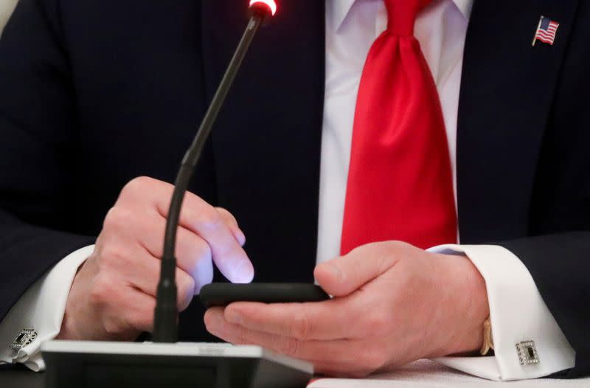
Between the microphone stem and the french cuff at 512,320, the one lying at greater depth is the french cuff.
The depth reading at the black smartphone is 29.6 inches.
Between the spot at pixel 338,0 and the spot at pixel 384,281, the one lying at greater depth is the spot at pixel 338,0.
